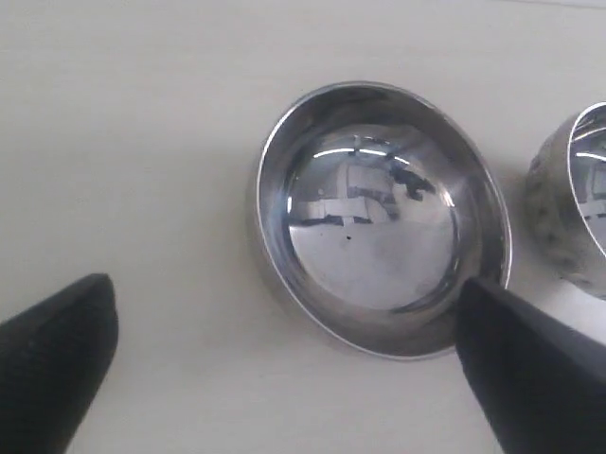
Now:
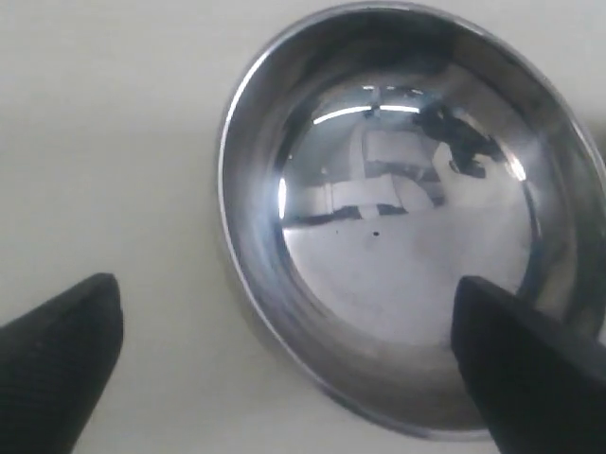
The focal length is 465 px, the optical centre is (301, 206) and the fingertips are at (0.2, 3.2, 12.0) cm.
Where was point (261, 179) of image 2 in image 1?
[276, 192]
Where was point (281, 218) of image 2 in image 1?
[289, 219]
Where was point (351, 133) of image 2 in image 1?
[339, 166]
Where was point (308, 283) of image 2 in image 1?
[304, 265]
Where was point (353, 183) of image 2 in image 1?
[339, 200]
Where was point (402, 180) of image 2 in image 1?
[371, 201]
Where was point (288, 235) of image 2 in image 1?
[292, 232]
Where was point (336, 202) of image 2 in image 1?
[327, 212]
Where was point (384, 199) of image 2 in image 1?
[358, 213]
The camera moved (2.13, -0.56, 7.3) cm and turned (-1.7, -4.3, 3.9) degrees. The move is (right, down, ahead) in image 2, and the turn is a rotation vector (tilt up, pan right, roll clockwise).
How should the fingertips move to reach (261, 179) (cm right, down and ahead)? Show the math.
Same point in image 1: (276, 192)
Lens distortion: small
Corrected for the turn = (276, 192) rotated by (1.7, 4.3, -3.9) degrees = (310, 179)
Shift in x = 310 - 261 = 49 px
Pixels from centre = 310 - 301 = 9 px
Depth = (focal length * move right - pixels from centre * move ahead) / shift = (465 * 2.13 - 9 * 7.3) / 49 = (990.45 - 65.7) / 49 = 924.75 / 49 = 18.9 cm
Right of the camera = (x - centre x) * depth / focal length = (261 - 301) * 18.9 / 465 = -1.6 cm
Down from the camera = (y - centre y) * depth / focal length = (179 - 206) * 18.9 / 465 = -1.1 cm
Offset = (right, down, depth) - fingertips = (-1.6, -1.1, 18.9) - (0.2, 3.2, 12.0) = (-1.8, -4.3, 6.9) cm
Between the fingers? no
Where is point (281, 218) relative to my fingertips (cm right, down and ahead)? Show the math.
Same point in image 1: (289, 219)
Lens distortion: small
Corrected for the turn = (289, 219) rotated by (1.7, 4.3, -3.9) degrees = (324, 205)
Shift in x = 324 - 281 = 43 px
Pixels from centre = 324 - 301 = 23 px
Depth = (focal length * move right - pixels from centre * move ahead) / shift = (465 * 2.13 - 23 * 7.3) / 43 = (990.45 - 167.9) / 43 = 822.55 / 43 = 19.1 cm
Right of the camera = (x - centre x) * depth / focal length = (281 - 301) * 19.1 / 465 = -0.8 cm
Down from the camera = (y - centre y) * depth / focal length = (218 - 206) * 19.1 / 465 = 0.5 cm
Offset = (right, down, depth) - fingertips = (-0.8, 0.5, 19.1) - (0.2, 3.2, 12.0) = (-1.0, -2.7, 7.1) cm
Between the fingers? no
